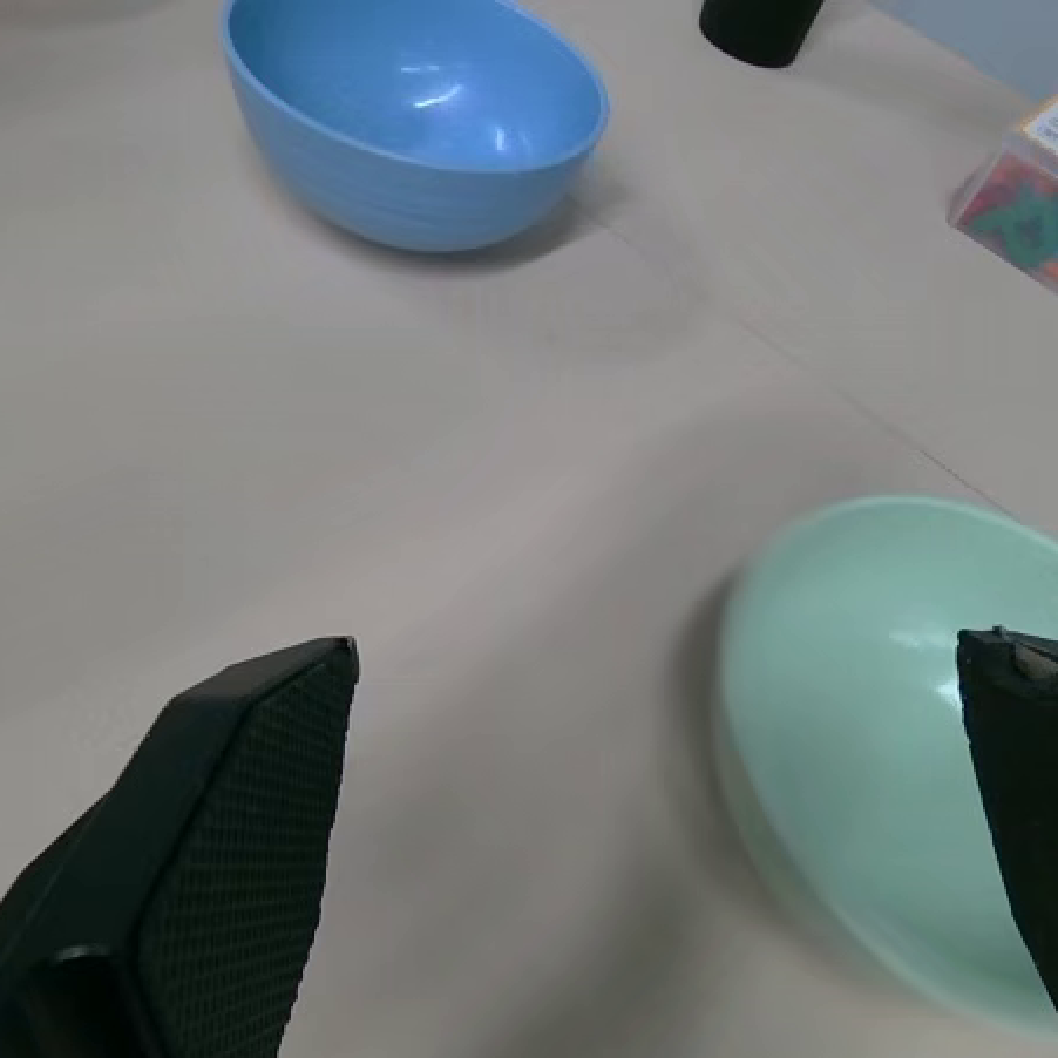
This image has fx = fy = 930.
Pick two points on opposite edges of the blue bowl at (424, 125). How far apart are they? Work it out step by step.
Actual span ~ 12.0 cm
Edge pixels: (249, 125), (604, 125)
Span in the image = 604 - 249 = 355 px
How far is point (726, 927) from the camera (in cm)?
22.3
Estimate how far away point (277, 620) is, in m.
0.244
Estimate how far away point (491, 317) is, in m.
0.338
